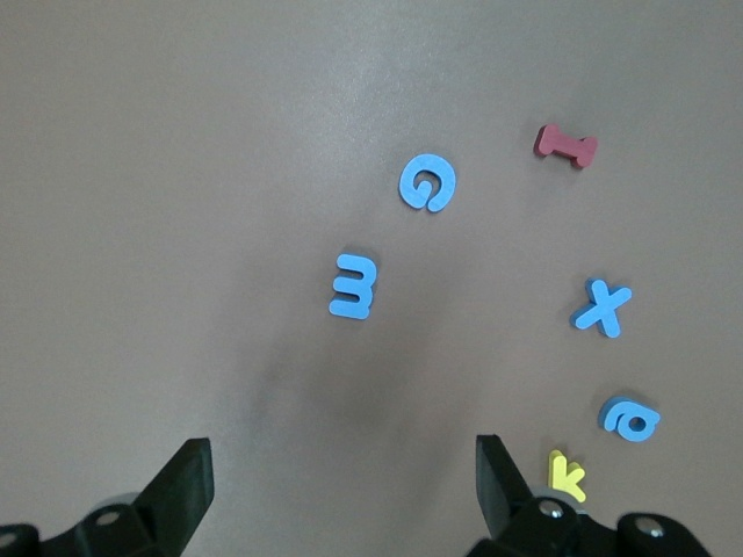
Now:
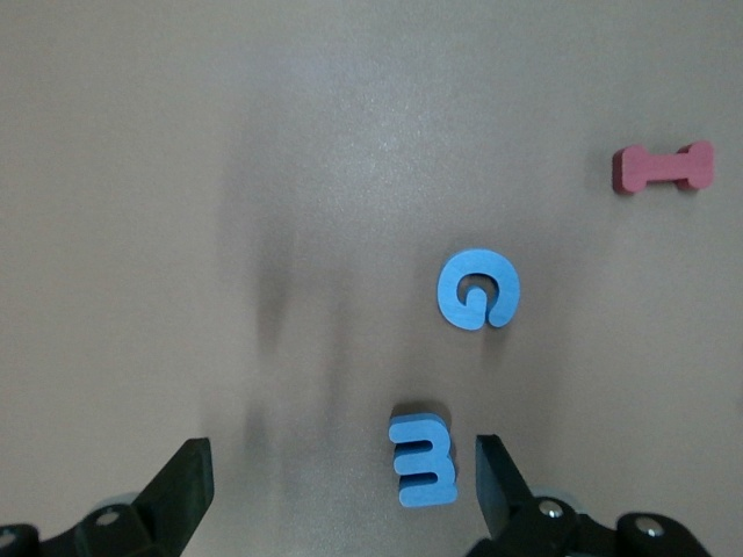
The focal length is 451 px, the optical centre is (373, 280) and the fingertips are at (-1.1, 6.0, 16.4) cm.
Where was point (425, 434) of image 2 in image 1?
[361, 267]
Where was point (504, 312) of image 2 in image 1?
[439, 202]
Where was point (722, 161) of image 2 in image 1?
[601, 157]
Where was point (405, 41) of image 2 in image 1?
out of view
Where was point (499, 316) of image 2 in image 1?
[436, 204]
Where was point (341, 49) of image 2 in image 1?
out of view
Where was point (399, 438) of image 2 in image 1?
[344, 265]
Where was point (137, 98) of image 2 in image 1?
out of view
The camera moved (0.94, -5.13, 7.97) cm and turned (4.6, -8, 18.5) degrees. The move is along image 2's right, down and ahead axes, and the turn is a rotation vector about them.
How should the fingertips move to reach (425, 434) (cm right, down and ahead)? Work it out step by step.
Same point in image 1: (361, 267)
Lens distortion: small
Corrected for the turn = (361, 267) rotated by (-4.6, 8, -18.5) degrees = (425, 297)
Shift in y = 297 - 434 = -137 px
Pixels from centre = 297 - 280 = 17 px
Depth = (focal length * move down - pixels from centre * move ahead) / shift = (451 * (-5.13) - 17 * 7.97) / (-137) = (-2313.63 - 135.49) / (-137) = -2449.12 / (-137) = 17.9 cm
Right of the camera = (x - centre x) * depth / focal length = (425 - 373) * 17.9 / 451 = 2.1 cm
Down from the camera = (y - centre y) * depth / focal length = (434 - 280) * 17.9 / 451 = 6.1 cm
From the fingertips = (right, down, depth) - fingertips = (2.1, 6.1, 17.9) - (-1.1, 6.0, 16.4) = (3.2, 0.1, 1.5) cm
Between the fingers? maybe
